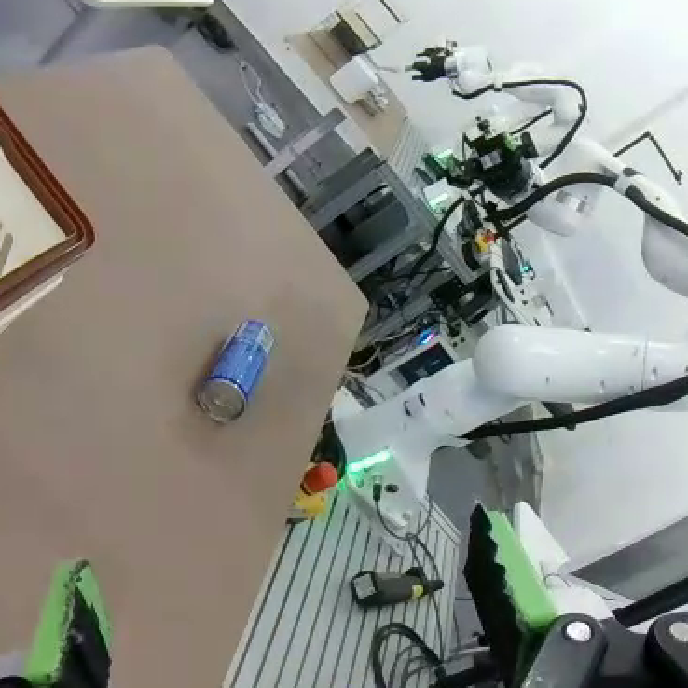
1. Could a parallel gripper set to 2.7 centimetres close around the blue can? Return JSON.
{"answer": false}
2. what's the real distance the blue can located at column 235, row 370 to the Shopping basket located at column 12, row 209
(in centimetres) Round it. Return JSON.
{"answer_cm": 36}
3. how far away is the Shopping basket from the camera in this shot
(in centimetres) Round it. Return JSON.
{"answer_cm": 37}
